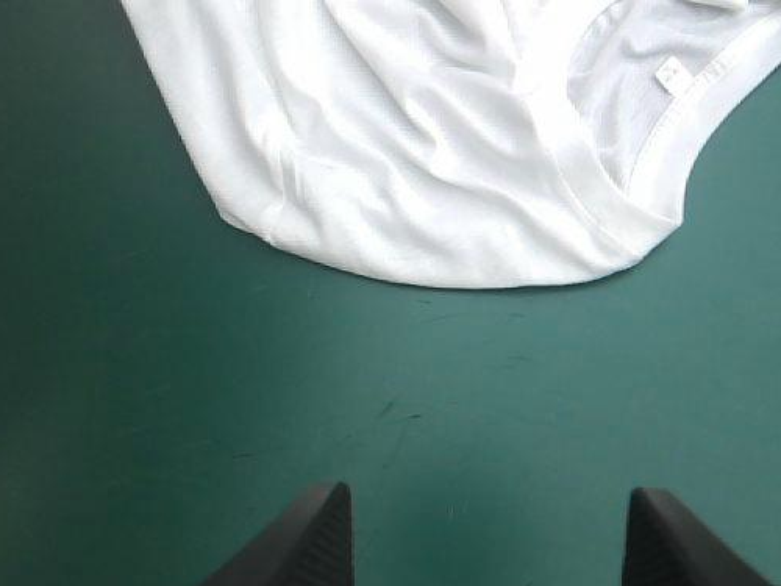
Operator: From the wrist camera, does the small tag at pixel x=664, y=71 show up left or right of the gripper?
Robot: For the small tag at pixel x=664, y=71, it's right.
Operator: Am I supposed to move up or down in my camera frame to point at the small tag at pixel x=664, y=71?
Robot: Needs to go up.
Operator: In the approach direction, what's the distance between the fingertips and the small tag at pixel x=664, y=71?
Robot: Looks like 32 centimeters.
